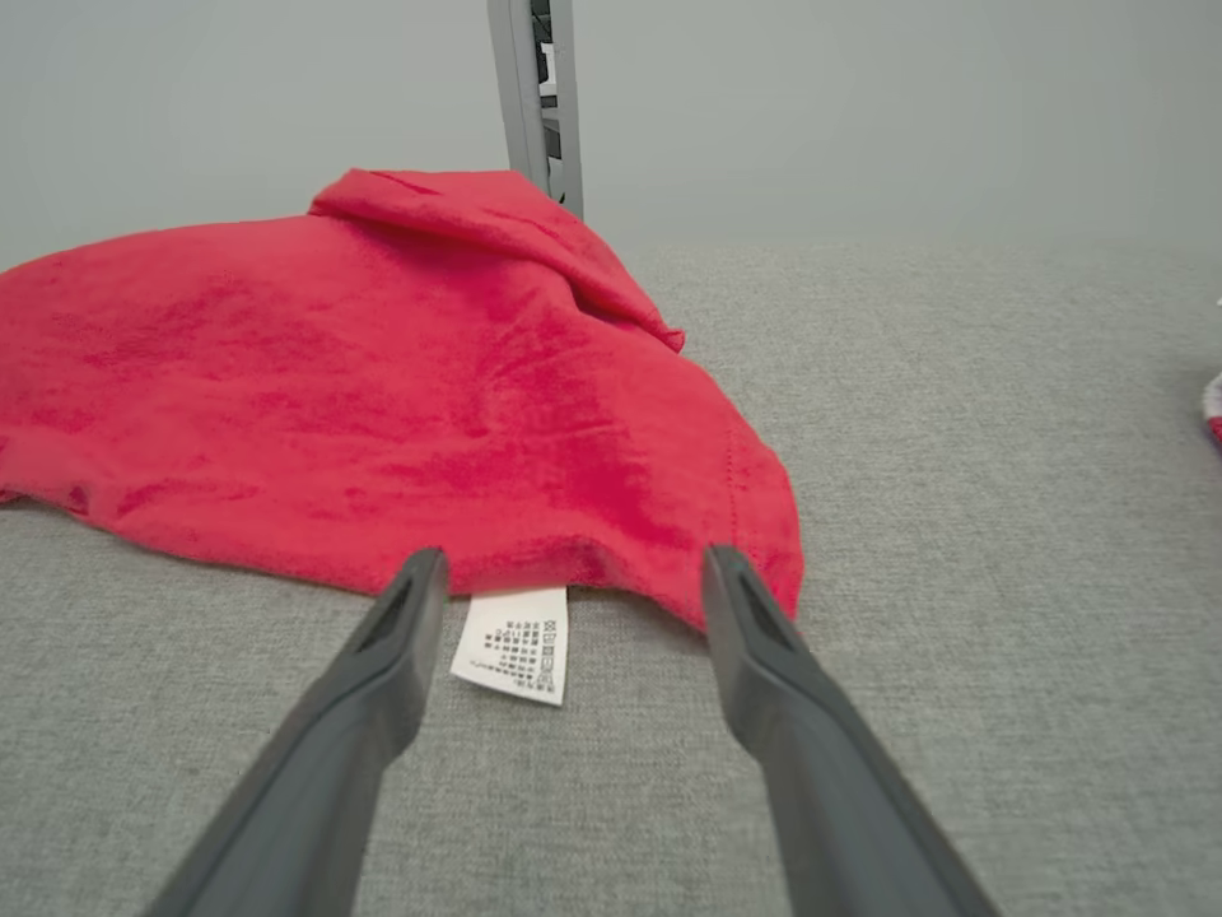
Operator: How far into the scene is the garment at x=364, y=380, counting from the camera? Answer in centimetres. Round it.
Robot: 21 centimetres.
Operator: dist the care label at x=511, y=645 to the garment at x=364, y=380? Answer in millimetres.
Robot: 113 millimetres.
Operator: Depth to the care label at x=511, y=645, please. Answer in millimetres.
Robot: 146 millimetres.
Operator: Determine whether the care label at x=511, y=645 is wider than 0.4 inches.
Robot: Yes.
